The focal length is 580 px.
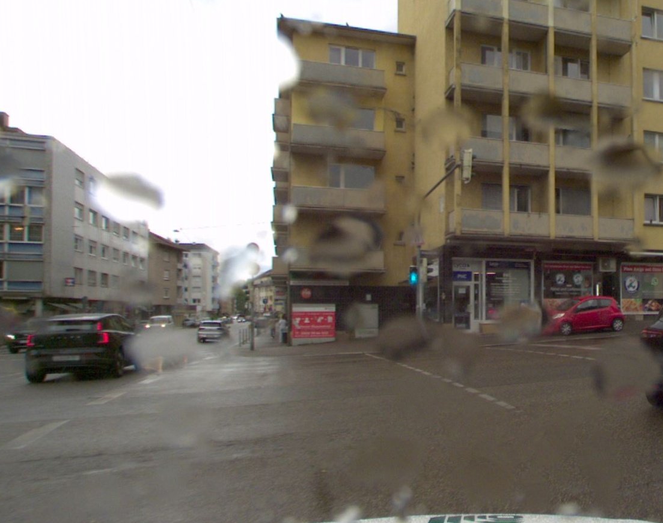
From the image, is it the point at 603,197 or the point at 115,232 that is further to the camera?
the point at 115,232

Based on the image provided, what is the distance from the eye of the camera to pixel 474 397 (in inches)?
327

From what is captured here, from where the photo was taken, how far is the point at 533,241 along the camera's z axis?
78.5 ft

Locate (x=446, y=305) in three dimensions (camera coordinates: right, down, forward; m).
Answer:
(4.91, 1.82, 23.86)

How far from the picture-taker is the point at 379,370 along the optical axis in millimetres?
13006

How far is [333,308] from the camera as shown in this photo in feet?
94.9

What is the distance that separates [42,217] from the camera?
50.8m

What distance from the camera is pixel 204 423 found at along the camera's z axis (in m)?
7.87

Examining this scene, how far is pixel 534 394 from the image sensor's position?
831 centimetres

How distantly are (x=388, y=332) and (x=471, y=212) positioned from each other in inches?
361

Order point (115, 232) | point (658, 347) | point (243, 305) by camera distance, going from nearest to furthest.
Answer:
1. point (658, 347)
2. point (243, 305)
3. point (115, 232)

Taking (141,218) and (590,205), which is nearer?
(590,205)

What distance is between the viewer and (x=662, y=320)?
6105 mm

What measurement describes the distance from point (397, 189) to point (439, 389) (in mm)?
21588

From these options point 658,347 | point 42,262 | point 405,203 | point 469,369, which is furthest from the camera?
point 42,262

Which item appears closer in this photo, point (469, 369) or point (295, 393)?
point (295, 393)

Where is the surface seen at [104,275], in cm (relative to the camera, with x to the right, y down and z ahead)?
(-2159, 152, 6566)

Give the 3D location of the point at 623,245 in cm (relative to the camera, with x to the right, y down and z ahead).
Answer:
(1331, -81, 2444)

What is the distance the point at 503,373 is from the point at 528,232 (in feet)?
43.6

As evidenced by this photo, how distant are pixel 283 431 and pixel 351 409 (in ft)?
4.42

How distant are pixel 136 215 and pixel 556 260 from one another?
63.2 m

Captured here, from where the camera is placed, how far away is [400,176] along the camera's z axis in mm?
30243

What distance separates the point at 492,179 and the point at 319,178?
924 cm
